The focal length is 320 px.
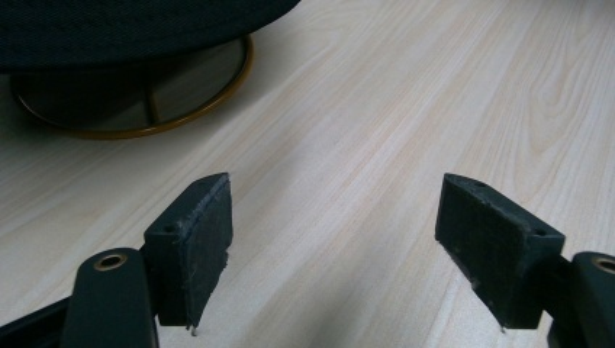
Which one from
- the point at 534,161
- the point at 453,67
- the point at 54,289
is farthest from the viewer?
the point at 453,67

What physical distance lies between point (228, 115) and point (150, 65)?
0.258 feet

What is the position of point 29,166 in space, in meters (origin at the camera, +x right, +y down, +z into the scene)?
(-0.154, -0.005, 0.173)

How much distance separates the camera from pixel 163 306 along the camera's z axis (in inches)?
2.76

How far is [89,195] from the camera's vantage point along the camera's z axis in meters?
0.164

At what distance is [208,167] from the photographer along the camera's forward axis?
17.6 cm

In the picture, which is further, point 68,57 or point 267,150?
point 267,150

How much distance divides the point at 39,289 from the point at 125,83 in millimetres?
137

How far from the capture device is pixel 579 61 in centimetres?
25.0

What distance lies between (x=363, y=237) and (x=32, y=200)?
0.170 meters

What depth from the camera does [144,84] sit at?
21.3 cm

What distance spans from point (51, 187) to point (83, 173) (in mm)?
16

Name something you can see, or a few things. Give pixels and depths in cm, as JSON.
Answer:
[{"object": "hat", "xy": [109, 28], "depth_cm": 10.5}]

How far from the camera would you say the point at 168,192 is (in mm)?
166

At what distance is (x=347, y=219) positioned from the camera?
0.161 meters

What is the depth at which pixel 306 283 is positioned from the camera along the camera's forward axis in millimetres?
141

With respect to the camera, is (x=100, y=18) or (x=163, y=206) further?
(x=163, y=206)

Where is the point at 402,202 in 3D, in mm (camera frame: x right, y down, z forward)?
(50, 15, 168)
